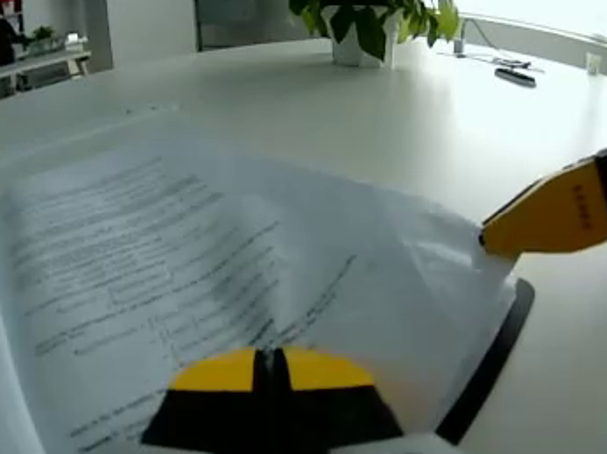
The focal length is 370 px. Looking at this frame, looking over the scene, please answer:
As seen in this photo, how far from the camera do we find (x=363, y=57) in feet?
2.21

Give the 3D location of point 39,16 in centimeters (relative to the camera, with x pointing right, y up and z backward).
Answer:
(-437.7, 343.2, -427.7)

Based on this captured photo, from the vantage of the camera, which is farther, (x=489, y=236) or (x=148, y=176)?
(x=148, y=176)

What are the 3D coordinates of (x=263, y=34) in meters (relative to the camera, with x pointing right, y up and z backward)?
(-0.324, 1.645, -2.862)

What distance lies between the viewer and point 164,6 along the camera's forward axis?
2.32 metres

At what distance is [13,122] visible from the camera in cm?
44.9

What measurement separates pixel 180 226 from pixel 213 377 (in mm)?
118

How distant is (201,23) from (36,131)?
3320 mm

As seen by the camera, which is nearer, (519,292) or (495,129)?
(519,292)

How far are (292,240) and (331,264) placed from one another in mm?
27

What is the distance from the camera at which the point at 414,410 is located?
0.11 metres

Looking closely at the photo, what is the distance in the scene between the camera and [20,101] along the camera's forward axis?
0.61 meters

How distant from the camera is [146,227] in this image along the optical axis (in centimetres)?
19.1

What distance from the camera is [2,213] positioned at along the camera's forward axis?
19.3 centimetres

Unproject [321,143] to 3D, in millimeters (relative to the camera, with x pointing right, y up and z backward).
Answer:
(16, 74, -326)

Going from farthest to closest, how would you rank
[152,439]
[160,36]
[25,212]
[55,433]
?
[160,36]
[25,212]
[55,433]
[152,439]

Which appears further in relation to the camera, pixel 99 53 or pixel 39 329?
pixel 99 53

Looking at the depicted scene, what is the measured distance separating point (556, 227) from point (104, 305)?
17.3 cm

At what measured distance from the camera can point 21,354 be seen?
0.11 m

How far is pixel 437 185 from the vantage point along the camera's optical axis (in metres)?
0.26

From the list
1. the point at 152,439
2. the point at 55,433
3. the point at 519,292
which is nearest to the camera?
the point at 152,439

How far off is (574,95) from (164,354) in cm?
86.7

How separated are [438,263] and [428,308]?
0.02m
